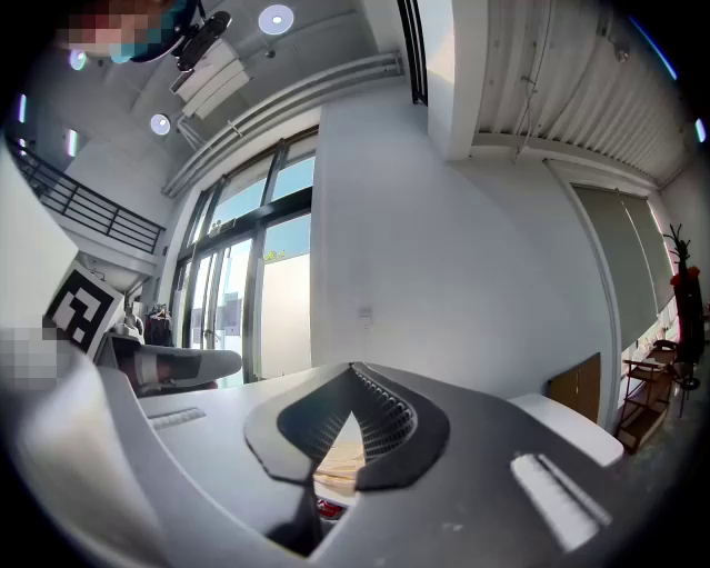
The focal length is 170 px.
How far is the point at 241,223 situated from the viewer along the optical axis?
1.942 metres

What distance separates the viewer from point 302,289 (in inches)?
59.25

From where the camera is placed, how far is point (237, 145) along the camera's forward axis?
7.822 feet

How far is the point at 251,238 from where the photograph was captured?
6.133ft

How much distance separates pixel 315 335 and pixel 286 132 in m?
3.513

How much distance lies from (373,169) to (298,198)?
92.2 centimetres

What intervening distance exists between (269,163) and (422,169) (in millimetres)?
2628

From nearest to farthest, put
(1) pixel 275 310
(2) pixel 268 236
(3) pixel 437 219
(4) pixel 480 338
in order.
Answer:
1. (4) pixel 480 338
2. (3) pixel 437 219
3. (1) pixel 275 310
4. (2) pixel 268 236

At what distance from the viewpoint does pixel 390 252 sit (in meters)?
1.044

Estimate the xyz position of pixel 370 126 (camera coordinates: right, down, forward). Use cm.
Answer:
(17.8, -176.9, 145.4)

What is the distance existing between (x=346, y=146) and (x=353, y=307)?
1.633 m

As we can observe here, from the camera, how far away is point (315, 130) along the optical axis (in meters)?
2.359

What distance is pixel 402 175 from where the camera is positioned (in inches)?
45.91

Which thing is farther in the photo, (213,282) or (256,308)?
(213,282)

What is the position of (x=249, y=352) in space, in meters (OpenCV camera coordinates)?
(-1.082, 0.713, 1.490)

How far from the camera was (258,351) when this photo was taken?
151.4 cm

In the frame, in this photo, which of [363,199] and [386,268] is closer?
[386,268]
